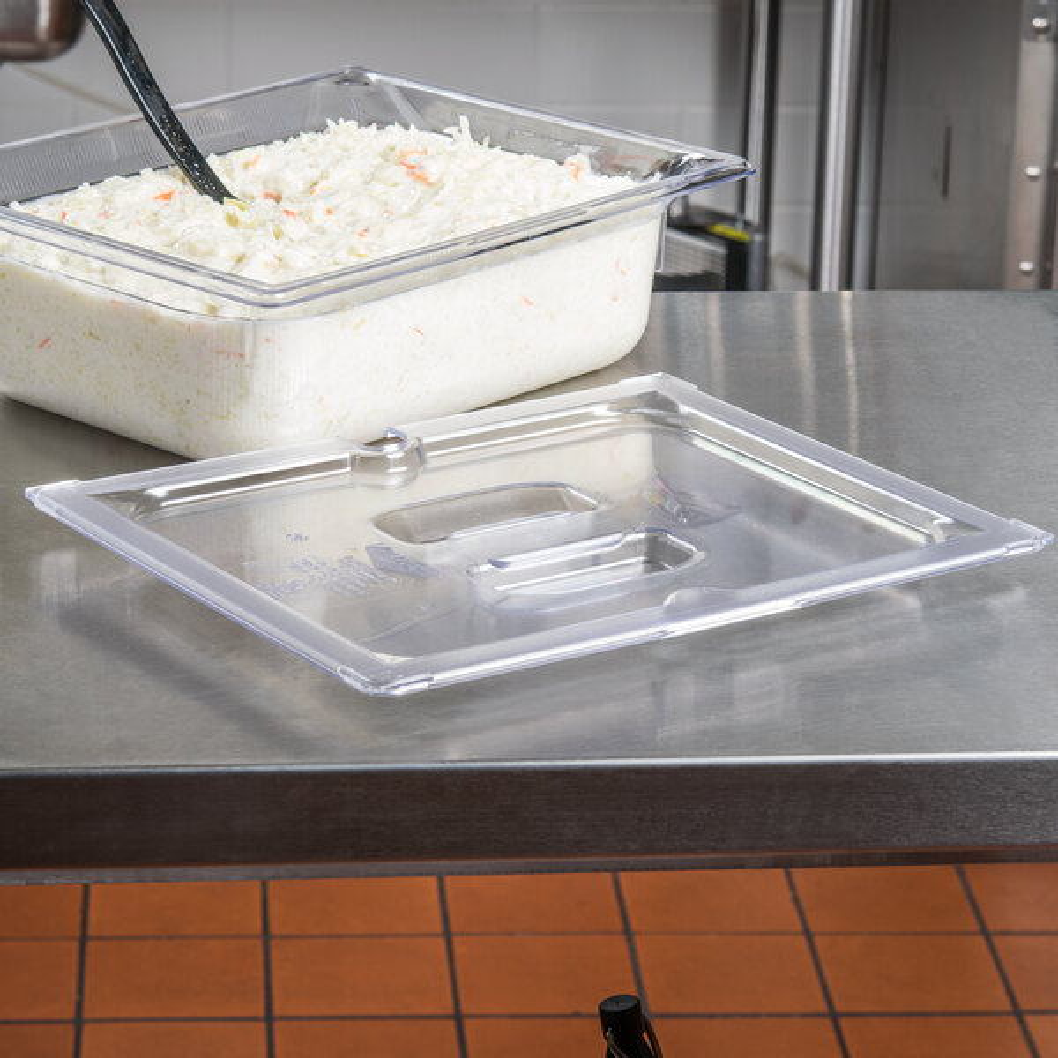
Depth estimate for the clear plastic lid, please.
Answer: The camera is 115.1cm from the clear plastic lid.
